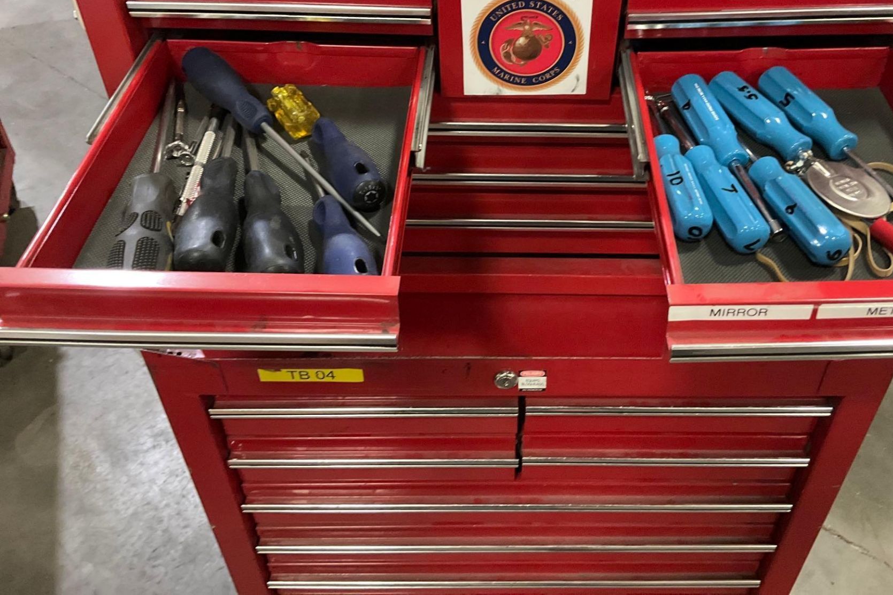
Input: Is the distance from the camera to the screwdriver shaft near (318, 177) smaller than the distance from the camera to the red drawer front near (513, 495)? (Y/N)
Output: Y
Input: Work out how far the blue handled screwdriver near (249, 110) is from the camera's viewpoint. Report lengths in inches.
Output: 32.5 inches
Input: If you measured straight from the screwdriver shaft near (318, 177) to the blue handled screwdriver near (249, 110) with a ruler, what would you get in inches?
Output: 3.3 inches
Input: Determine whether the spot at pixel (835, 458) is positioned at a distance of less than 20 inches from the camera. (Y/N)
Output: N
Input: How much farther from the viewer is the spot at pixel (676, 180) than the spot at pixel (373, 340) in inches?
Output: 4.7 inches
Input: Tell me the distance from the viewpoint to the chrome drawer pull near (513, 507). Report lengths in inches.
Output: 39.7 inches
Input: how far the chrome drawer pull near (513, 507) from the red drawer front near (513, 495)
Report lengths in inches.
Output: 0.4 inches
